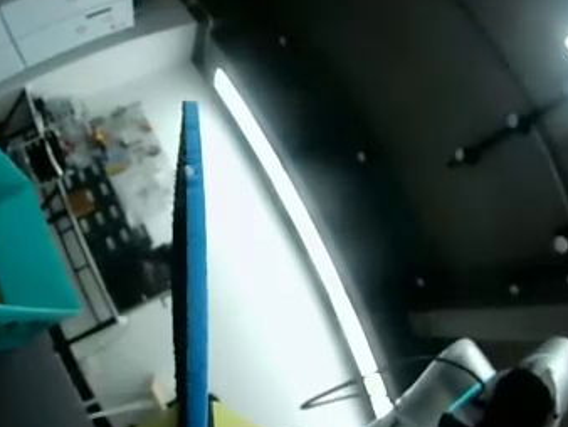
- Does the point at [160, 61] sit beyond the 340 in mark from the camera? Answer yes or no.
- no
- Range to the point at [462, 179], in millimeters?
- 2446 mm or so.
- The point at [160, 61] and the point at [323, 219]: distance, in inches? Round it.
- It's about 96 in.
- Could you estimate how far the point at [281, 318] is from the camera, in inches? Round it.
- 128 in.
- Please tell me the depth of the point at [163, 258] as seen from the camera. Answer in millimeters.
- The point at [163, 258] sits about 2654 mm away.
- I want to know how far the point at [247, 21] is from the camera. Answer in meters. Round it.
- The point at [247, 21] sits about 3.62 m away.
